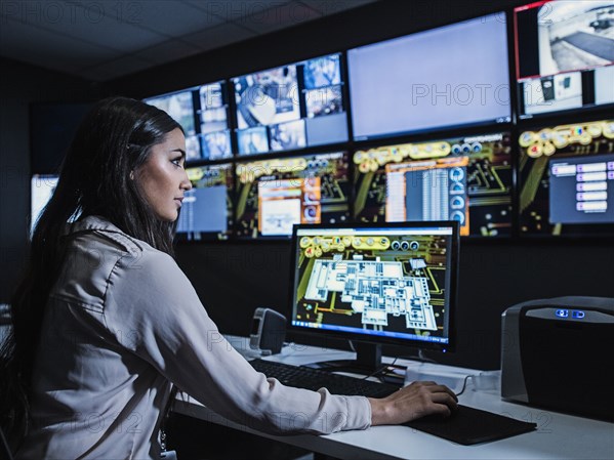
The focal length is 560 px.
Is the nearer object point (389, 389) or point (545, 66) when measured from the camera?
point (389, 389)

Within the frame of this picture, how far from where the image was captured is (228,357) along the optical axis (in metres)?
0.98

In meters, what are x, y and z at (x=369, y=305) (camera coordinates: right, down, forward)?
(0.19, 0.23, 1.68)

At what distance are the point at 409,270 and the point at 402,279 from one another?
0.11ft

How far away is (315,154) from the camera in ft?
9.77

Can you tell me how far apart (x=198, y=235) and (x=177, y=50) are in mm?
1232

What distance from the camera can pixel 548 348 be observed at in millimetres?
1347

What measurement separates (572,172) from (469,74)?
610 mm

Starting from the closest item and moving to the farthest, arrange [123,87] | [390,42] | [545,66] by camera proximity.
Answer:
[545,66]
[390,42]
[123,87]

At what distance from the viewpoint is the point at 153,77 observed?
4.00 meters

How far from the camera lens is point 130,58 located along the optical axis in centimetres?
386

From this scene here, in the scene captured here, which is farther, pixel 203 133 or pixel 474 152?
pixel 203 133

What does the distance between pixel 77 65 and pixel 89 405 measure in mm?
3614

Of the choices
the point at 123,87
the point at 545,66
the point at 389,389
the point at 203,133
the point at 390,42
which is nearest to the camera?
the point at 389,389

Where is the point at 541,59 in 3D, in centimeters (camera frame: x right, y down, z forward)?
(93, -67, 222)

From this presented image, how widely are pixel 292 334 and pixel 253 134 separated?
1.15 m

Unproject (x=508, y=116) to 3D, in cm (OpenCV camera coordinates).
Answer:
(84, -47, 233)

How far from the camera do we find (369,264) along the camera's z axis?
170cm

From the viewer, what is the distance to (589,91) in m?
2.13

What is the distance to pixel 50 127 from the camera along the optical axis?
3832 millimetres

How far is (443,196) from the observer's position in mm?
2486

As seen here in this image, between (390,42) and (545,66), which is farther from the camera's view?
(390,42)

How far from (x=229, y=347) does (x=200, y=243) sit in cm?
258
